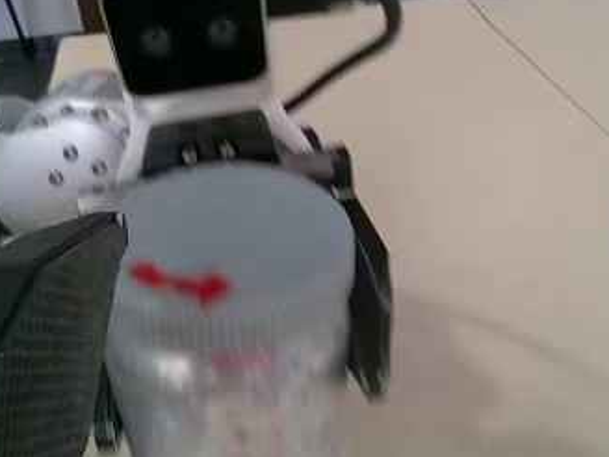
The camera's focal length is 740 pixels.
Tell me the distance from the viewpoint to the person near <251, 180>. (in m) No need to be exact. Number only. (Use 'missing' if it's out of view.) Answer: missing
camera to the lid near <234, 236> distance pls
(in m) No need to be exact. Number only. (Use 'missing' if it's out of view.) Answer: 0.14
